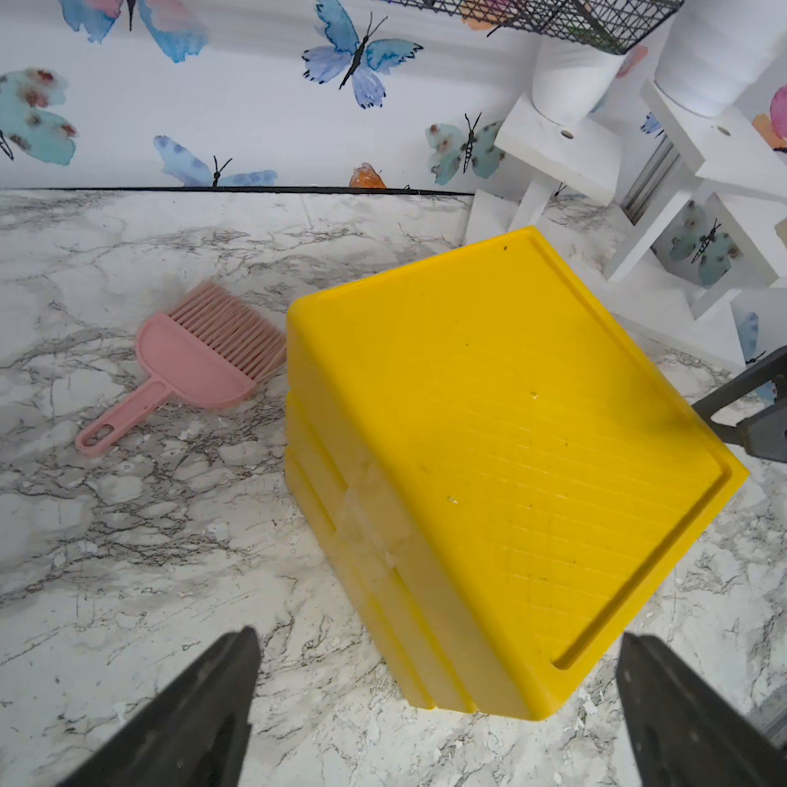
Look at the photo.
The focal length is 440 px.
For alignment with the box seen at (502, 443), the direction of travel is right.
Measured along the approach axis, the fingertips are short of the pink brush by 33.1 centimetres.
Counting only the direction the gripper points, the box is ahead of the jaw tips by 12.0 centimetres.
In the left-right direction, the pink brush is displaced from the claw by 22.2 centimetres to the left.
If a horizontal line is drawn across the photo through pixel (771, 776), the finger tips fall above it.
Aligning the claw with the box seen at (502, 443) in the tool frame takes 3.2 centimetres to the right and 2.6 centimetres down.
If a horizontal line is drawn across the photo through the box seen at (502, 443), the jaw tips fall below it.
